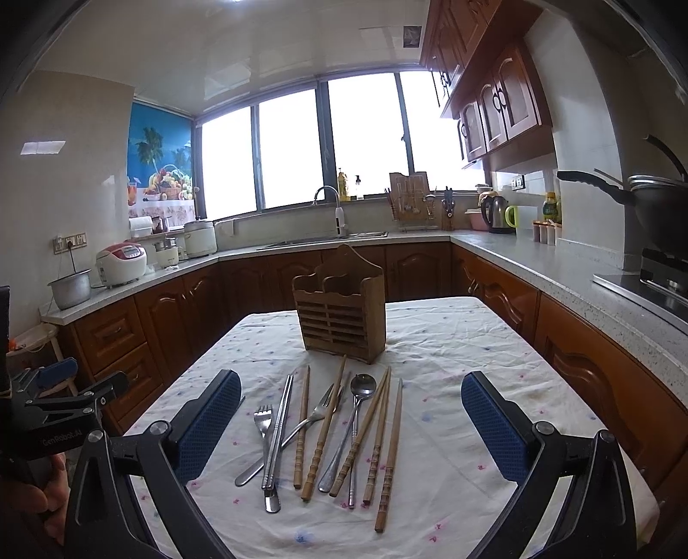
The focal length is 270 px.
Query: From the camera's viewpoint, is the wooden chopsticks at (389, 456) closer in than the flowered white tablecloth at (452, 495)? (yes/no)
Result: No.
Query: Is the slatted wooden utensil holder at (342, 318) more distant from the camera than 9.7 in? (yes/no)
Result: Yes.
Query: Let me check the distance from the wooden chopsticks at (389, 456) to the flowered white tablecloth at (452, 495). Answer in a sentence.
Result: The straight-line distance between the wooden chopsticks at (389, 456) and the flowered white tablecloth at (452, 495) is 8.0 cm.
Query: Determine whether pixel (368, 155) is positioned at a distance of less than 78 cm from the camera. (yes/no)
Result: No.
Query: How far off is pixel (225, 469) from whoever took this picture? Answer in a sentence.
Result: Pixel (225, 469) sits 22.1 cm from the camera.
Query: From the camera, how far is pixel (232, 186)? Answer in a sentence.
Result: From the lens, pixel (232, 186) is about 218.7 cm away.
